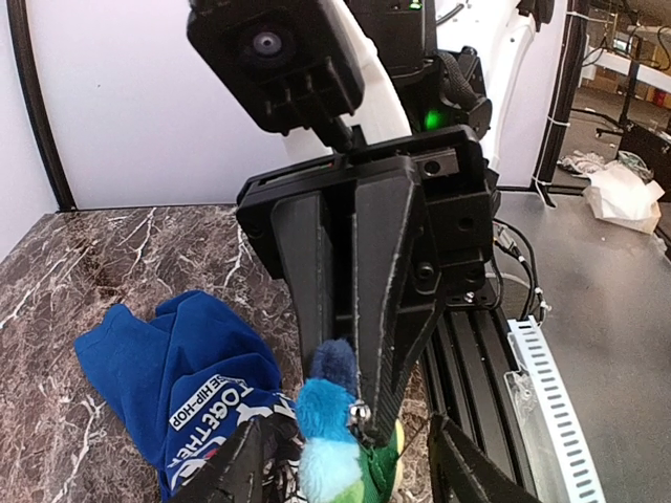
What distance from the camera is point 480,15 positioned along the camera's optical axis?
23.6 cm

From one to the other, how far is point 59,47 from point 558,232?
0.96 metres

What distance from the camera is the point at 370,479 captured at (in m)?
0.08

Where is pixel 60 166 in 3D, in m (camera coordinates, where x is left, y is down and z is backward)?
(0.582, -0.179, -0.611)

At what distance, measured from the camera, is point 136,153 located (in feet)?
1.98

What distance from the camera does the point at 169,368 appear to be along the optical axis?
11.19 inches

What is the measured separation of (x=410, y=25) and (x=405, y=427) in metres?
0.31

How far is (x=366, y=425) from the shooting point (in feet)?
0.26

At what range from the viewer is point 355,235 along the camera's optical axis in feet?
0.36

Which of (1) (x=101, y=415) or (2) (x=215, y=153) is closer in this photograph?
(1) (x=101, y=415)

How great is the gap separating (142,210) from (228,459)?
626 millimetres

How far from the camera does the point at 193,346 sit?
303mm

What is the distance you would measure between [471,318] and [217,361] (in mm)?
286

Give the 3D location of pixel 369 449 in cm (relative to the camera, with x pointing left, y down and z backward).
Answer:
(-1.0, 5.0, -8.0)

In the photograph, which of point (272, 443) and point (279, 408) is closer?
point (272, 443)

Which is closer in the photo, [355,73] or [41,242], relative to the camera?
[355,73]

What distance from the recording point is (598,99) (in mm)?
3908

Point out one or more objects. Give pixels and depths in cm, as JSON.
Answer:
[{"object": "small metal clasp", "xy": [359, 414], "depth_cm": 7.7}, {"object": "brooch", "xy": [327, 435], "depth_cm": 7.2}]
